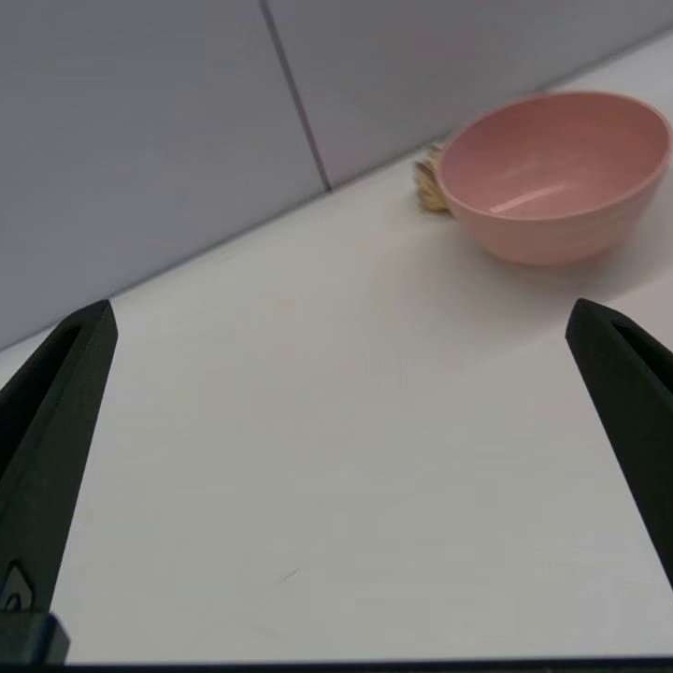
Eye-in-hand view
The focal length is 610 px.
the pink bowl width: 0.145 m
